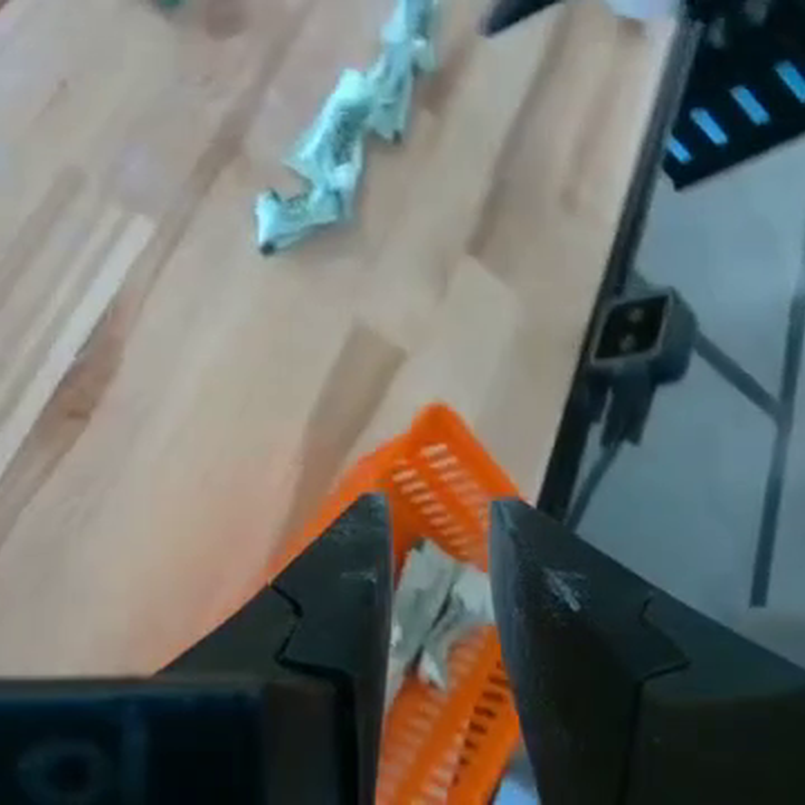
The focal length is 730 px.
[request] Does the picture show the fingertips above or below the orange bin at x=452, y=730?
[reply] above
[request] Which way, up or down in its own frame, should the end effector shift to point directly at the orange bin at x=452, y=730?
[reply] down
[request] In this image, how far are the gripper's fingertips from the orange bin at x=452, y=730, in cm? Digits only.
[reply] 21.2
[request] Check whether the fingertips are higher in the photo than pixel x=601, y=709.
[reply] yes
